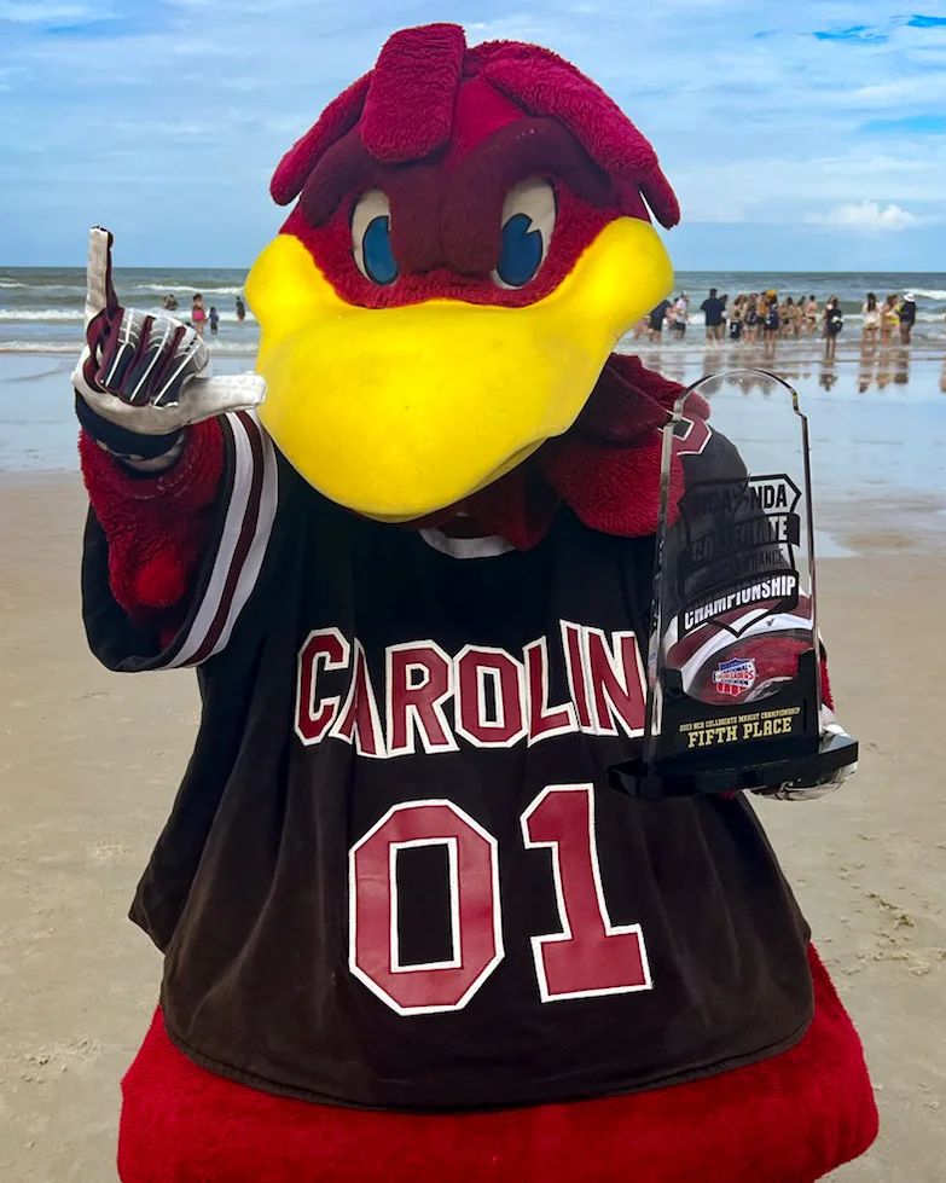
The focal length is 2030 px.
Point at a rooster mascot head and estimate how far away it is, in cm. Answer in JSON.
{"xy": [450, 271], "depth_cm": 188.3}
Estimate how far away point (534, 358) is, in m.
1.82
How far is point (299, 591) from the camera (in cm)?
192.8
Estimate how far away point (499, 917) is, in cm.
183.3
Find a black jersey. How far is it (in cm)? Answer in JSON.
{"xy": [440, 823], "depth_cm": 185.1}
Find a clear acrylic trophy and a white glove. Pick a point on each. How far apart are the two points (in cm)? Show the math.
Clear acrylic trophy: pixel (735, 601), depth ≈ 182.9 cm
White glove: pixel (148, 361), depth ≈ 172.2 cm
Offset across the image ≈ 55.2 cm
Depth offset = 182.9 − 172.2 = 10.7 cm
Distance = √(offset across the image² + depth offset²) = √(55.2² + 10.7²) = 56.2 cm
